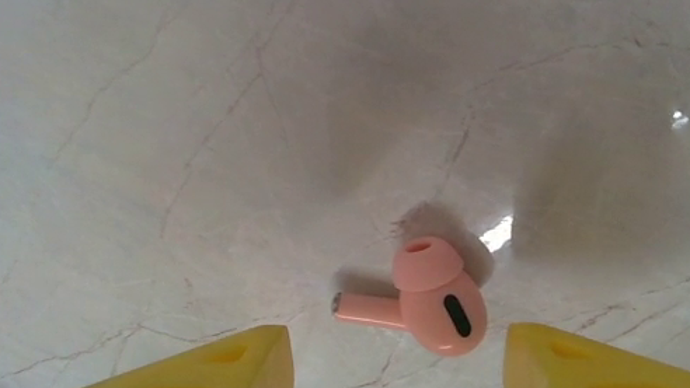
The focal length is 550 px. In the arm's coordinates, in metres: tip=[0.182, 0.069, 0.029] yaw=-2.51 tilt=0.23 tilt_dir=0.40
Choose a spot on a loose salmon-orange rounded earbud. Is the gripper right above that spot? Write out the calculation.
Loose salmon-orange rounded earbud: at (432, 306)
Spot straight below the gripper: (409, 309)
Offset right in the image ≈ 0.004 m
Offset up in the image ≈ 0.001 m
Image right, in the arm's axes = (cos(yaw), sin(yaw)) = (cos(-2.51), sin(-2.51)) = (-0.807, -0.590)
Image up, in the arm's axes = (-sin(yaw), cos(yaw)) = (0.590, -0.807)
Move = offset right × image right + offset up × image up = 0.004 × (-0.807, -0.590) + 0.001 × (0.590, -0.807) = (-0.003, -0.003) m
Target = tip + move = (0.182, 0.069) + (-0.003, -0.003) = (0.179, 0.066) m
Distance to move = √((-0.003)² + (-0.003)²) = 0.004 m
Lined up (within 0.02 m)? 0.004 < 0.02, so yes
